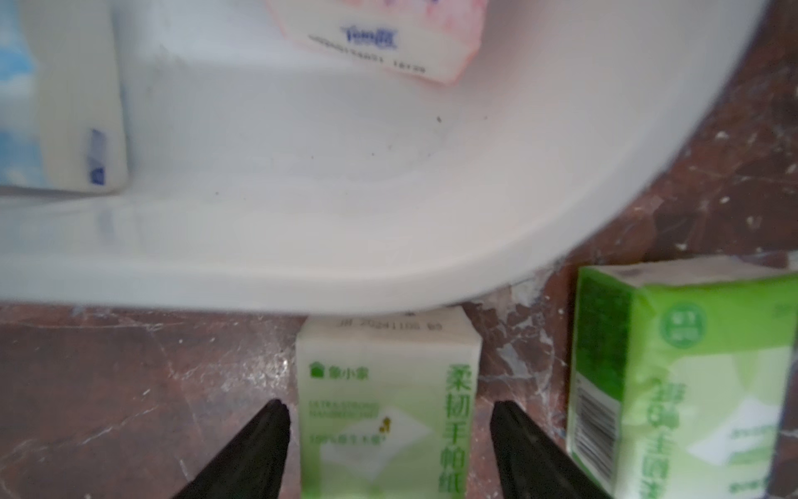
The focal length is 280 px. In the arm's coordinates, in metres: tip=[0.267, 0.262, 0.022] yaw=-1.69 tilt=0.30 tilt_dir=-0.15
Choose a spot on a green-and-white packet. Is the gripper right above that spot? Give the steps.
Green-and-white packet: pixel (379, 385)
Spot straight below the gripper: (391, 410)
Gap right in the picture ≈ -0.003 m
Gap up in the picture ≈ 0.018 m
Picture right, in the arm's axes = (cos(yaw), sin(yaw)) = (cos(-1.69), sin(-1.69)) = (-0.119, -0.993)
Picture up, in the arm's axes = (-sin(yaw), cos(yaw)) = (0.993, -0.119)
Move = gap right × picture right + gap up × picture up = -0.003 × (-0.119, -0.993) + 0.018 × (0.993, -0.119) = (0.018, 0.001) m
Goal = tip + move = (0.267, 0.262) + (0.018, 0.001) = (0.285, 0.263) m
Length of the move = √(0.018² + 0.001²) = 0.018 m
Lined up (within 0.02 m)? 0.018 < 0.02, so yes
